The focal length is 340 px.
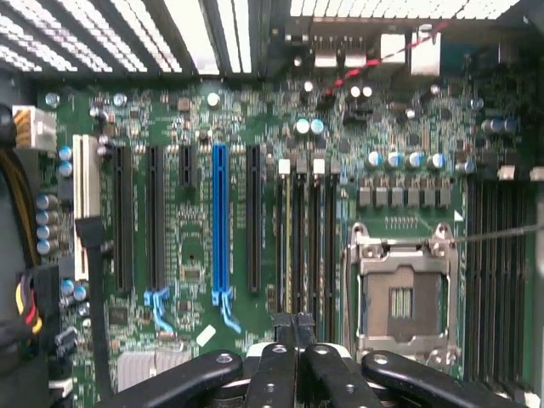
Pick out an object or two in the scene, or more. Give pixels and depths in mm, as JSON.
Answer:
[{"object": "bare processor socket", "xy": [403, 294], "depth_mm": 217}]

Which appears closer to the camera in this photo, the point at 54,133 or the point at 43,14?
the point at 43,14

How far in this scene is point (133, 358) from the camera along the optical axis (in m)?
0.207

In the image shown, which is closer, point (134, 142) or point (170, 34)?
point (170, 34)

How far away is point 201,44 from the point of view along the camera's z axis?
16.8 centimetres

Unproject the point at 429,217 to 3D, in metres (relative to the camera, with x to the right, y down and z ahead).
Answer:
(0.104, 0.006, 0.219)

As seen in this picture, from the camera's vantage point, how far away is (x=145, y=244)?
0.213 m

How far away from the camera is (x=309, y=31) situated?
0.188 m

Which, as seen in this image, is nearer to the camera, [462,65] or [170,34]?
[170,34]

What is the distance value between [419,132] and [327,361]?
0.171 meters

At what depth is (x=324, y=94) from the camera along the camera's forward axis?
0.198 m

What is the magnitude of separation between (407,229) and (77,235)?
0.202 metres

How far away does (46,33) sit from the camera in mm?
153

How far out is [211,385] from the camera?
90mm

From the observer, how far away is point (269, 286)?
217mm

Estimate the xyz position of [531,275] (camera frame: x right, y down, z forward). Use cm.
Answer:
(17.5, 4.5, 22.2)

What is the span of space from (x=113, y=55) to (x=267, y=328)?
0.184 metres

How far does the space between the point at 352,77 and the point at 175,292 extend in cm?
17.9
